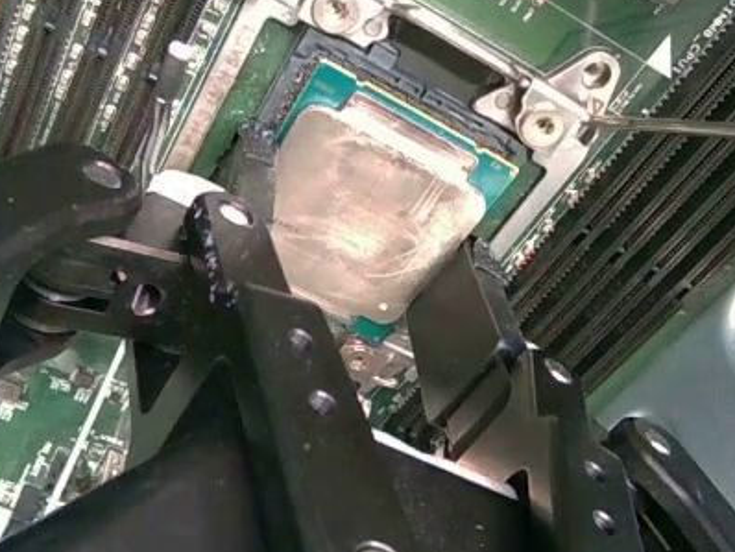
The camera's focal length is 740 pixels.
Give me the range from the camera to the cpu near (x=372, y=198). (in cm)

About 14.2 centimetres

Depth of the spot at pixel (x=495, y=211) from the viewer? (in cm)

About 16.1 centimetres

How distant is the spot at pixel (x=240, y=423) from the cpu near (x=372, y=198)? (in cm)

About 7.2 centimetres

How far is the spot at pixel (x=76, y=218) from where the picture was taken? (in cm)

About 9.2 centimetres

If I'm looking through this camera, how far away is the spot at pixel (x=342, y=318)? (in cm)

About 16.0 centimetres

Estimate how far from the lens the spot at pixel (x=268, y=13) is. (in cm)

About 13.3 centimetres

dist the spot at pixel (x=641, y=311) to the spot at pixel (x=342, y=318)? (in cm)

About 7.3 centimetres

Can you estimate how far the spot at pixel (x=495, y=211) is from the spot at pixel (x=268, y=13)? (in cm)

About 6.4 centimetres

